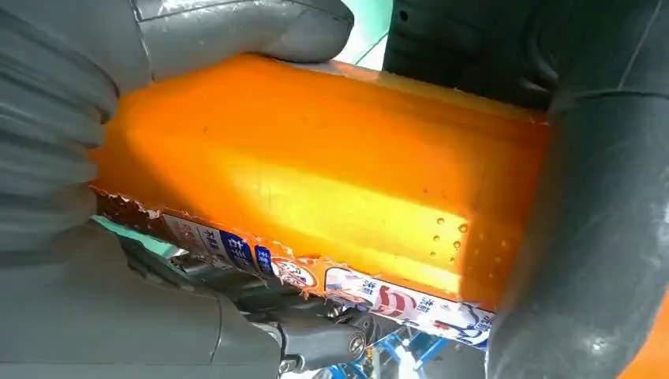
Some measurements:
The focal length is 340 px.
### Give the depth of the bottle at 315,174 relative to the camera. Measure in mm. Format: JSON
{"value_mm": 82}

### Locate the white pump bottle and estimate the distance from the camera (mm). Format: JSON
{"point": null, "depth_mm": null}

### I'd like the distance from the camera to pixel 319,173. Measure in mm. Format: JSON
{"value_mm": 82}

